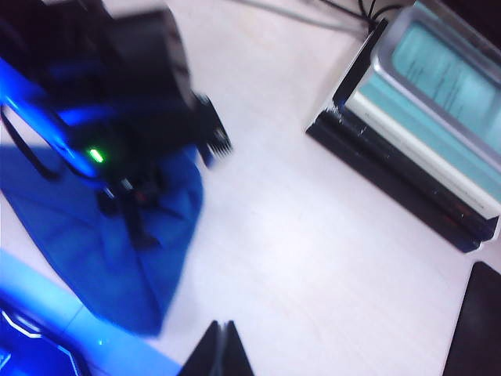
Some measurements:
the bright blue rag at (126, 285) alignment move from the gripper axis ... 12 centimeters left / 19 centimeters down
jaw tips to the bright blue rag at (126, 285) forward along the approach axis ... 19 centimeters
